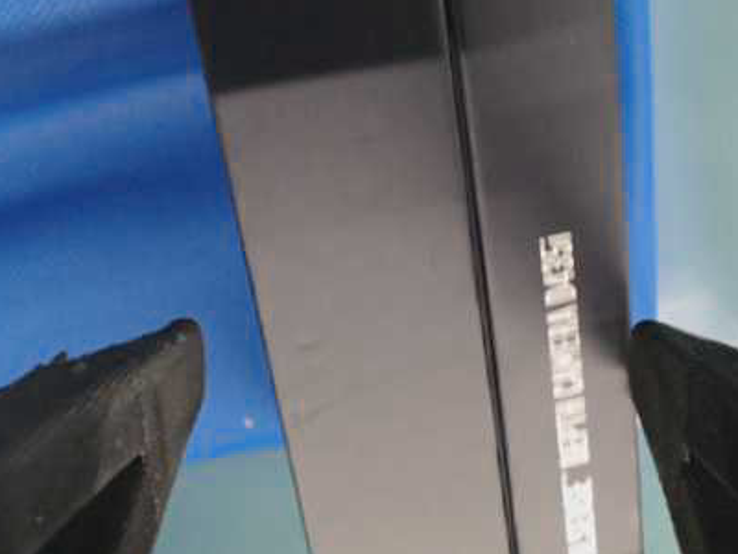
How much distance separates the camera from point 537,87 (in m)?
0.15

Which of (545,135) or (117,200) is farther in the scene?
(117,200)

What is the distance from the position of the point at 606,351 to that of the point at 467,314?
22 millimetres

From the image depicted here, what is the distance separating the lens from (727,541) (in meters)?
0.14

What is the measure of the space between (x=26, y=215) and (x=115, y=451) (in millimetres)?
111

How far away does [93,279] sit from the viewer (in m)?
0.25

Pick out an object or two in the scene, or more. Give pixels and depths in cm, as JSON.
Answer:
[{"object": "black box", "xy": [423, 292], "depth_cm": 16.2}]

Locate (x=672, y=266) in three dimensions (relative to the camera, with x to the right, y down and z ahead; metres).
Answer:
(0.071, -0.002, 0.272)

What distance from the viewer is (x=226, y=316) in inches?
10.18

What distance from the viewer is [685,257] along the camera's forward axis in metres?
0.27

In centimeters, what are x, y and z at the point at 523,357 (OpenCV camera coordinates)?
(2.2, 1.2, 16.8)

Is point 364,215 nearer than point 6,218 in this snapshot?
Yes

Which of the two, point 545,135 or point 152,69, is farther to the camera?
point 152,69

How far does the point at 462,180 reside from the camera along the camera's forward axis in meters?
0.16

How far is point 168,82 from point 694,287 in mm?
129

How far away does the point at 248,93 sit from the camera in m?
0.15

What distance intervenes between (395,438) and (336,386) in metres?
0.01

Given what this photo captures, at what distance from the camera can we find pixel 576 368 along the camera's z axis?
17.0cm
